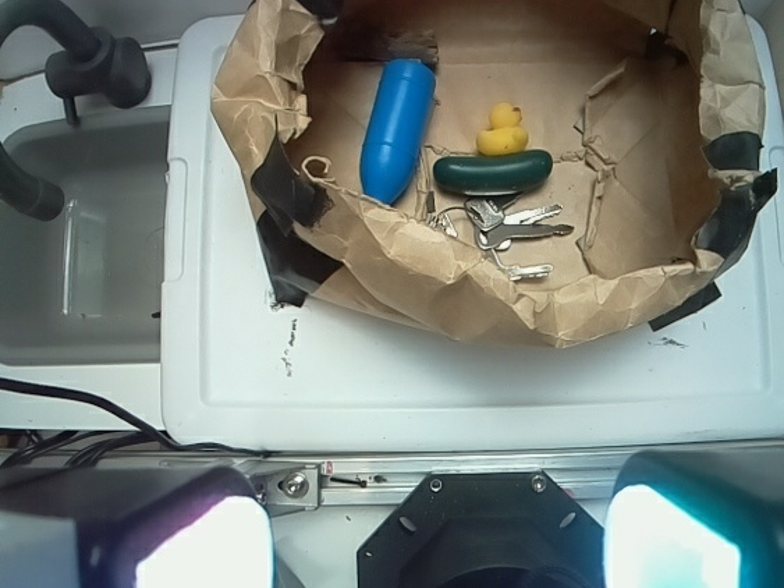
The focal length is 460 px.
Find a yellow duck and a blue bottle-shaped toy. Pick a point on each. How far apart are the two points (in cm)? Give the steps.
Yellow duck: pixel (506, 140), depth ~ 27.3 cm
Blue bottle-shaped toy: pixel (404, 102), depth ~ 26.5 cm
Difference in the image plane ~ 6.4 cm
Depth difference = 27.3 - 26.5 = 0.8 cm
Straight-line distance = sqrt(difference in the image plane**2 + depth difference**2) = sqrt(6.4**2 + 0.8**2) = 6.4 cm
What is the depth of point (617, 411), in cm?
28.0
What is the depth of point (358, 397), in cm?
28.6
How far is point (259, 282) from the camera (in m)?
0.294
